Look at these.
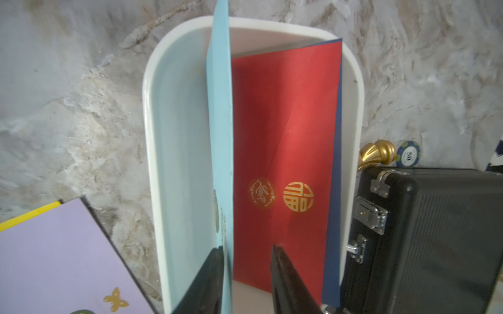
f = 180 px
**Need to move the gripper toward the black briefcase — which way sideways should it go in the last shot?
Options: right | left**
right

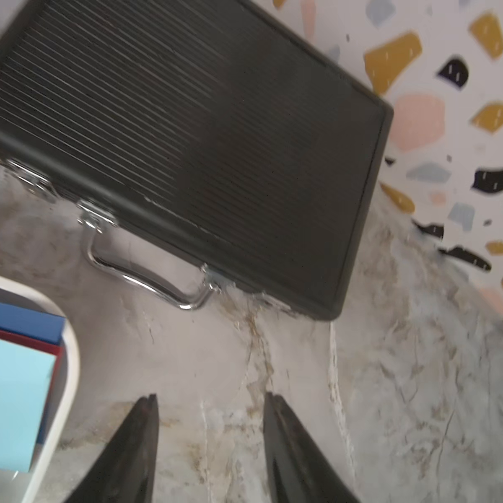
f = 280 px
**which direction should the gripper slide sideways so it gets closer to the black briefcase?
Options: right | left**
left

